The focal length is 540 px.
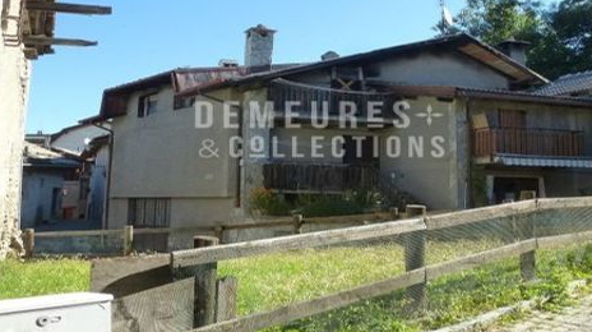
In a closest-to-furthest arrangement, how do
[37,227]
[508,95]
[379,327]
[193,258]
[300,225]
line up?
[193,258], [379,327], [300,225], [508,95], [37,227]

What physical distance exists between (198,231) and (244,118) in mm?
4119

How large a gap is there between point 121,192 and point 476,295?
64.6 feet

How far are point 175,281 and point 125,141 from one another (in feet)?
67.3

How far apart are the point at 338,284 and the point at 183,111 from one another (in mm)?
16060

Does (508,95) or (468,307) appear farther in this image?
(508,95)

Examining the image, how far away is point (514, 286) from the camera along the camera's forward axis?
5827 mm

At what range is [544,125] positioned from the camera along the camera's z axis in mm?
19289

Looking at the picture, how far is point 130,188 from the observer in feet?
73.9

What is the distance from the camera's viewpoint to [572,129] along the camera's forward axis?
19590 millimetres

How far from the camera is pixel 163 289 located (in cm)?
357

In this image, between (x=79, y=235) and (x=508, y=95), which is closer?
(x=79, y=235)

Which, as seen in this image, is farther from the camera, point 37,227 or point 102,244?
point 37,227

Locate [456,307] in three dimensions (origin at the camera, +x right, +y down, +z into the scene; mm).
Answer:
(1544, 1349, 5228)

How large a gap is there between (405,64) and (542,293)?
1632 centimetres

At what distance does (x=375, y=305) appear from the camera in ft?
15.7

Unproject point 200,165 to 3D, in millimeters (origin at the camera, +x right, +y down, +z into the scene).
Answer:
(-3390, -46, 19553)

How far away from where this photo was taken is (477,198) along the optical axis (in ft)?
58.7

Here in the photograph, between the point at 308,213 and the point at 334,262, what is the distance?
1138cm

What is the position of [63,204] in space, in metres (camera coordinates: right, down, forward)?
(-12.66, 2.07, 30.20)

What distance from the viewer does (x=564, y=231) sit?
6.71 m

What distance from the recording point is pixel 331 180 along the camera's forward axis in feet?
59.8

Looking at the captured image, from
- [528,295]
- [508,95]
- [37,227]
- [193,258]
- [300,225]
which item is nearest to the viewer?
[193,258]
